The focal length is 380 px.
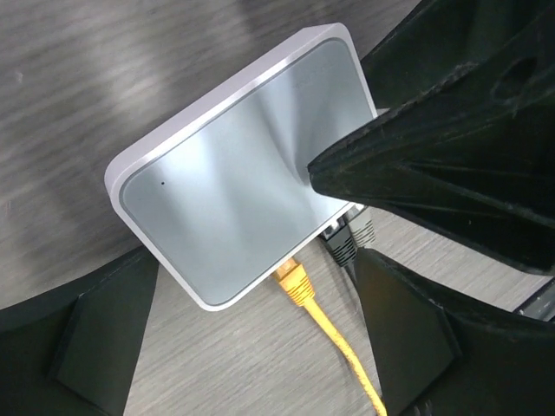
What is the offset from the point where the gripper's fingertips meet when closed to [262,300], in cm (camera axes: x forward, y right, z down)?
(3.7, 0.2, 2.7)

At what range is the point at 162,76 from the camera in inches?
5.14

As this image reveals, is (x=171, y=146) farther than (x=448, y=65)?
No

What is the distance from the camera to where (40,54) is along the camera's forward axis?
0.111m

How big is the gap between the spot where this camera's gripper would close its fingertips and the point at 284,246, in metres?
0.013

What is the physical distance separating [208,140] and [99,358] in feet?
0.232

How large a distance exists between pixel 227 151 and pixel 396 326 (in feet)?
0.247

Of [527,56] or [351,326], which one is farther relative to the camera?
[351,326]

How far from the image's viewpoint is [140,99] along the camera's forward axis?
12.9 centimetres

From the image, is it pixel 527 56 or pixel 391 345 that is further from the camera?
pixel 391 345

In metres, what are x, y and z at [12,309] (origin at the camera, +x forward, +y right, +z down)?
(0.081, -0.060, 0.023)

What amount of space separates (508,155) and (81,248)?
0.459 feet

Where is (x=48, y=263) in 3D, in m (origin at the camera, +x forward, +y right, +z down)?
(0.131, -0.083, 0.020)

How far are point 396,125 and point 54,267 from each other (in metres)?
0.126

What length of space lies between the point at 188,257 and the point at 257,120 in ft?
0.175

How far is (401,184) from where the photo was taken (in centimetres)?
12.1

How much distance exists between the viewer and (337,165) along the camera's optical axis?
125mm

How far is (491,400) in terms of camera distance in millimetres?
66

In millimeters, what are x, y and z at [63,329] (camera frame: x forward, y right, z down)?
(77, -46, 26)

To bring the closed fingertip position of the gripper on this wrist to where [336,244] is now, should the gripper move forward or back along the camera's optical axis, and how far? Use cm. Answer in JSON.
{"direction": "forward", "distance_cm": 3.5}

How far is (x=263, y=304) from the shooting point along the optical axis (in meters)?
0.187

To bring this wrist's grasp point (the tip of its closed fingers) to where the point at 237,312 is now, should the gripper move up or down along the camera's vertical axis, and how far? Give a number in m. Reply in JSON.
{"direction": "down", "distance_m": 0.032}

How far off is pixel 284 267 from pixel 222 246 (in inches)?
2.03

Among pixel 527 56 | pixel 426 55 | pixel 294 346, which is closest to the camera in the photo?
pixel 527 56

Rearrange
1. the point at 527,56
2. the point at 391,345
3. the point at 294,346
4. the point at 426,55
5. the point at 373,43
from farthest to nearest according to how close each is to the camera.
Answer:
the point at 294,346 > the point at 373,43 > the point at 426,55 > the point at 391,345 > the point at 527,56

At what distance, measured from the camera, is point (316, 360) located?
0.220m

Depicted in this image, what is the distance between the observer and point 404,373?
10.1cm
